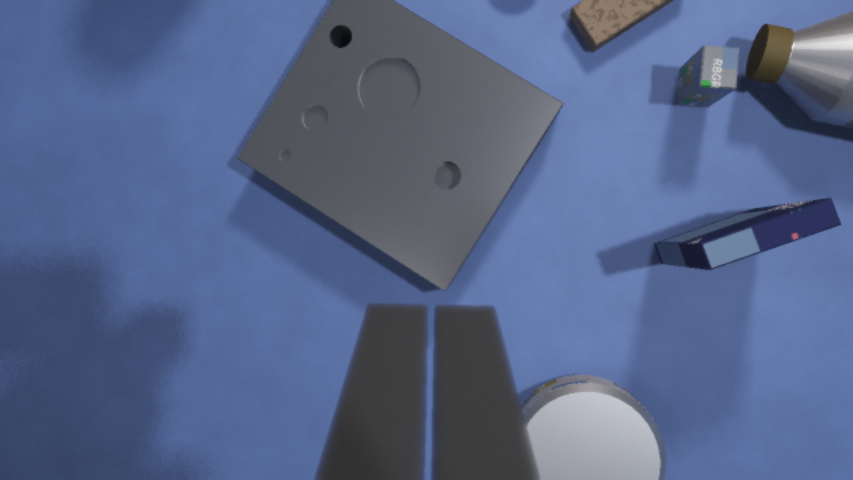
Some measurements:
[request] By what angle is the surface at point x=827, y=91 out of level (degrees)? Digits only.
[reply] 55
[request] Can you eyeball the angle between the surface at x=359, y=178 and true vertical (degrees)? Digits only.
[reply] 90
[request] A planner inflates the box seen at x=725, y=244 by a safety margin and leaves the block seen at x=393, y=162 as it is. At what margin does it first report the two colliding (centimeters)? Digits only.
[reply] 8.7
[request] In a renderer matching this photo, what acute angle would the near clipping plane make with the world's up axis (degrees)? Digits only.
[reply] 84
